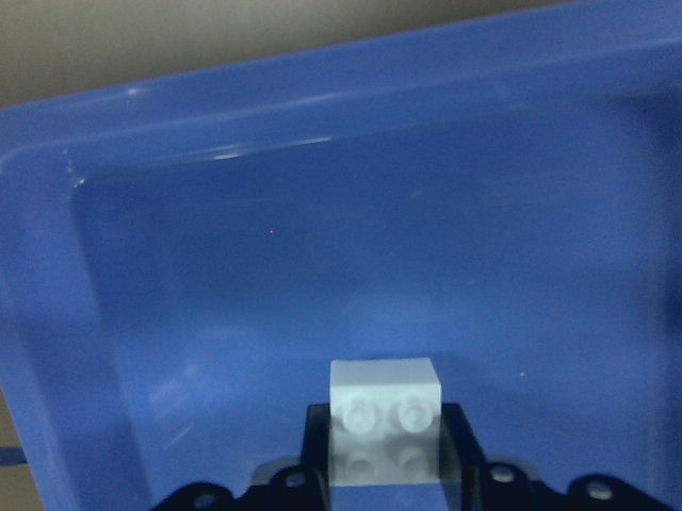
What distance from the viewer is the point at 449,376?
18.3 centimetres

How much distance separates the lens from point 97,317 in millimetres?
194

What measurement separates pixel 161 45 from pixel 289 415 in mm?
143

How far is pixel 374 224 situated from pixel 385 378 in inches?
2.14

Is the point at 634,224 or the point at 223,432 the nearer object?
the point at 634,224

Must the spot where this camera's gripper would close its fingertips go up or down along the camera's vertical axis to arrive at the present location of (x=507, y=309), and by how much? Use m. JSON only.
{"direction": "up", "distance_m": 0.039}

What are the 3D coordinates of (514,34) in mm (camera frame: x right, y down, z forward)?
(43, -57, 125)

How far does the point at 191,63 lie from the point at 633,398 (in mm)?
194

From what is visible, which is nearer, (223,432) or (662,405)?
(662,405)

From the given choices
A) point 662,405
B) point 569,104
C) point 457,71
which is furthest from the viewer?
point 662,405

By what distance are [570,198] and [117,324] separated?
0.567 feet

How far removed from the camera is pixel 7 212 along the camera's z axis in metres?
0.165

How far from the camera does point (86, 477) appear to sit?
18.9 centimetres

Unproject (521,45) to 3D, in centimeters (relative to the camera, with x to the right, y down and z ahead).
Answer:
(4.5, -5.4, 12.6)

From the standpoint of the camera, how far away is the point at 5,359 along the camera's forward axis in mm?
171

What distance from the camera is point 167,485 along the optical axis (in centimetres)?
21.1

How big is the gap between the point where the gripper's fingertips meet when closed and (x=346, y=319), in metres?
0.042

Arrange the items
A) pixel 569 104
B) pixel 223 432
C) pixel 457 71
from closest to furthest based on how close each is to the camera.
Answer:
1. pixel 457 71
2. pixel 569 104
3. pixel 223 432

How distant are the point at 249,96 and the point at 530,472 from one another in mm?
120

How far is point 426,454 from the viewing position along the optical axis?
0.142 meters

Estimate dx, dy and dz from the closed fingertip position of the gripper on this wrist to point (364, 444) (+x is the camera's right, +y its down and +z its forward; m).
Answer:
(-0.006, -0.004, -0.019)

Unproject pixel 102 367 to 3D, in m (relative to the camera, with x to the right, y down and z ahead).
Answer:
(-0.096, 0.044, 0.196)

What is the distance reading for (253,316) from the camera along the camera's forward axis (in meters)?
0.187

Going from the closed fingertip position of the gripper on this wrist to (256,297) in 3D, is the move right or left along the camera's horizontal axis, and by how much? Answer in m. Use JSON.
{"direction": "left", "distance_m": 0.045}

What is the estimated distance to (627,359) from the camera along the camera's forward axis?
0.567 ft

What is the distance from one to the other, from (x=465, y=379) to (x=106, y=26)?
0.581ft

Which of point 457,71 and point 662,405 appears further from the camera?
point 662,405
